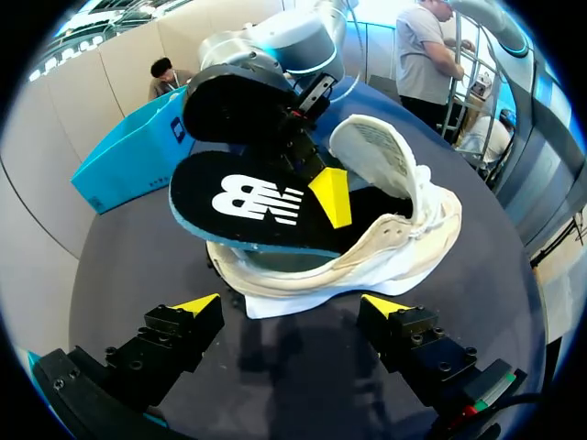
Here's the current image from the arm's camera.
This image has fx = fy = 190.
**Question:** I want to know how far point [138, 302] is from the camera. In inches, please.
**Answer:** 7.7 in

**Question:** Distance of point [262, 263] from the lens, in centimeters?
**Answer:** 12.4 cm

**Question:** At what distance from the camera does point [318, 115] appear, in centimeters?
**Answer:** 14.7 cm

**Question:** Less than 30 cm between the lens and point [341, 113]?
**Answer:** Nope

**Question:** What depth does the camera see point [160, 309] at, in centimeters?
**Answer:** 6.8 cm

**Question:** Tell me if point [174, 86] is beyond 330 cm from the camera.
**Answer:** Nope

